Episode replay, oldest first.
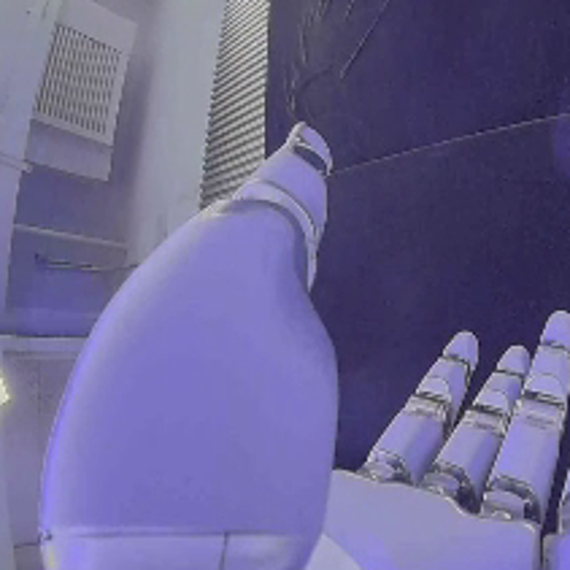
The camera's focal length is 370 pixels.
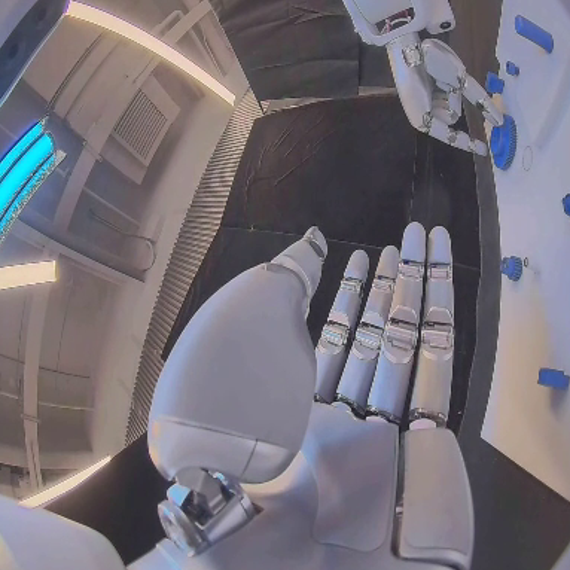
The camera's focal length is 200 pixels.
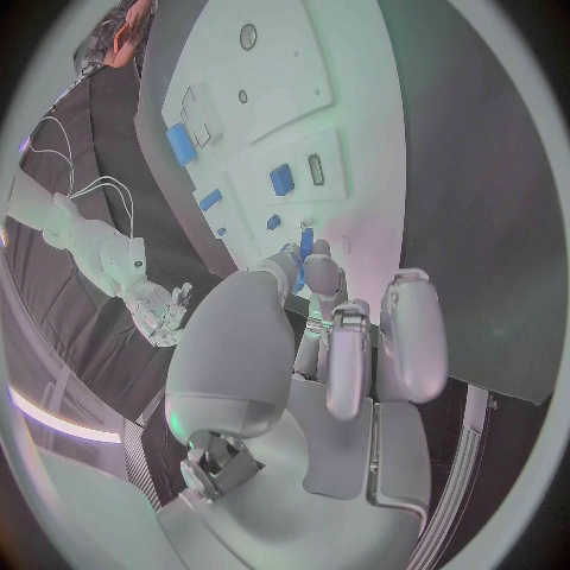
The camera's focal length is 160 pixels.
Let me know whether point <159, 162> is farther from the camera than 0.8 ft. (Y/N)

Y

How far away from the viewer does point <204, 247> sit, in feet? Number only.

2

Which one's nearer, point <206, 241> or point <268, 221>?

point <268, 221>

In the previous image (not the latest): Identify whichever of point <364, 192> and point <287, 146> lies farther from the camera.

point <287, 146>

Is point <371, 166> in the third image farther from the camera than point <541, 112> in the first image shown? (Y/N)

N

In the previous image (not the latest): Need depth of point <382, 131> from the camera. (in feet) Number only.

3

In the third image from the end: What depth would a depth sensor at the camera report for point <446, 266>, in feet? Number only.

2

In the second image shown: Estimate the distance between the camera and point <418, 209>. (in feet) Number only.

2

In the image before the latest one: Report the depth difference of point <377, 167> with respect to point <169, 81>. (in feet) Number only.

-3

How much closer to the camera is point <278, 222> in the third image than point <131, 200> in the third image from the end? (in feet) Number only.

6

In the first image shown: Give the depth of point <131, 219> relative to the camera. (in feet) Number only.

7

